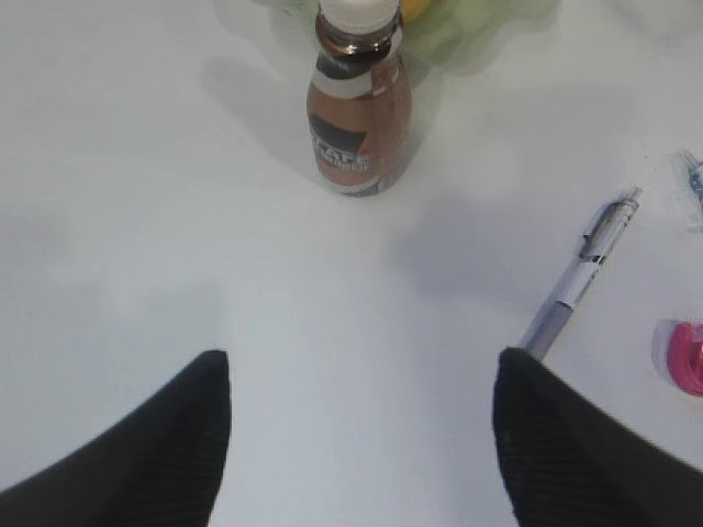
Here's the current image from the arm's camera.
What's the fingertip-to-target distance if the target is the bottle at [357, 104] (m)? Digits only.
0.170
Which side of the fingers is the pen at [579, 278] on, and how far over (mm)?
right: 134
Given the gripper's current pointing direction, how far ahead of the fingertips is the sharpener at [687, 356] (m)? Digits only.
0.164
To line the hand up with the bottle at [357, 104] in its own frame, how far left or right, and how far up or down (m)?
left: 0.001, up: 0.043
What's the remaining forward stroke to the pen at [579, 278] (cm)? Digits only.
19.9
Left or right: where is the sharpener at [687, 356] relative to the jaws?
right
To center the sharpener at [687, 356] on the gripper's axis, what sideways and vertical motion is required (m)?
right: 0.185, down: 0.096
